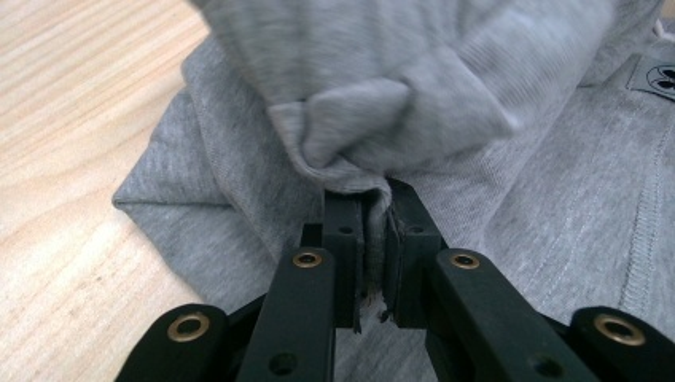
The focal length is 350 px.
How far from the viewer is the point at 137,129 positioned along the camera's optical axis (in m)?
0.130

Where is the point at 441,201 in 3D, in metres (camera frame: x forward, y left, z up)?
(0.098, -0.030, -0.003)

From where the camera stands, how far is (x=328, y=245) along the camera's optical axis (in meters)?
0.074

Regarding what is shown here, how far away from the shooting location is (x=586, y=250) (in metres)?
0.105

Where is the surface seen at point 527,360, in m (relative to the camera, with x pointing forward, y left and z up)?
(0.046, -0.026, -0.023)

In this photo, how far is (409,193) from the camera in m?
0.091

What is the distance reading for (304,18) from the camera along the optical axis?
0.248 feet

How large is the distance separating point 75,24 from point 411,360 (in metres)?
0.188

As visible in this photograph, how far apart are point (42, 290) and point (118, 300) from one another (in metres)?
0.022

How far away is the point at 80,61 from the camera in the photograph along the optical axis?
0.142 meters

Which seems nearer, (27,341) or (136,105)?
(27,341)

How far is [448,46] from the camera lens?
8.3 cm

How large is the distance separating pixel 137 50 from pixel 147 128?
42 millimetres

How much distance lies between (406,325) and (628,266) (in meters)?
0.077

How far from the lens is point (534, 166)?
0.121m

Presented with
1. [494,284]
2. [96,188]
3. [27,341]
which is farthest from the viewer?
[96,188]

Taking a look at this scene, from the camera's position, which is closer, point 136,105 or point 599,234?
point 599,234

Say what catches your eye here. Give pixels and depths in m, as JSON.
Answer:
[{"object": "grey garment", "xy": [510, 239], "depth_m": 0.105}]
